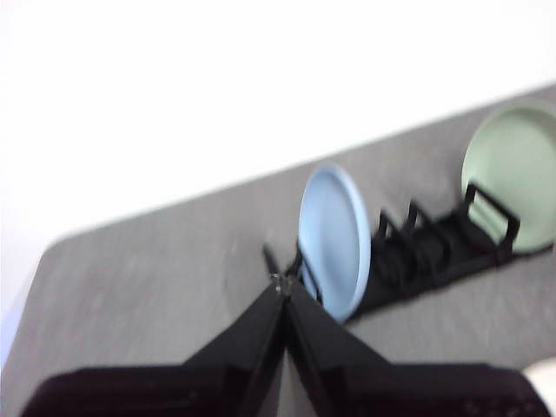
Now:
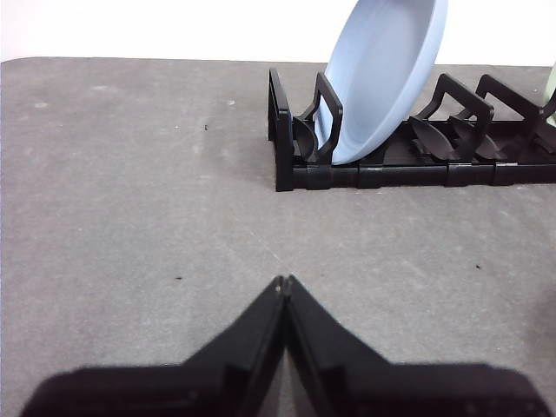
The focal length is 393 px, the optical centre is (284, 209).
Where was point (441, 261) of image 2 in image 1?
hidden
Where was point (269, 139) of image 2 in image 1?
hidden
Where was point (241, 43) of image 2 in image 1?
[224, 177]
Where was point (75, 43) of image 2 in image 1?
[96, 216]
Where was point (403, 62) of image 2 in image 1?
[351, 247]
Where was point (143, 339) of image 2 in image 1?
out of view
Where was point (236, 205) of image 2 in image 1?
hidden
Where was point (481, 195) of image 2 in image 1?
[429, 307]
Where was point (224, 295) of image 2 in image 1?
out of view
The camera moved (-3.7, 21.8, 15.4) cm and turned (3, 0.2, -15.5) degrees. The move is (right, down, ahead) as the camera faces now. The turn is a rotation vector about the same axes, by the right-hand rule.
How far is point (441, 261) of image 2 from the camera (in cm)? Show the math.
Match in image 1: hidden, so can't triangulate
Estimated depth: about 29.6 cm
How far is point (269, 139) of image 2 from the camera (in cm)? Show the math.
Match in image 1: hidden, so can't triangulate
Estimated depth: about 44.2 cm
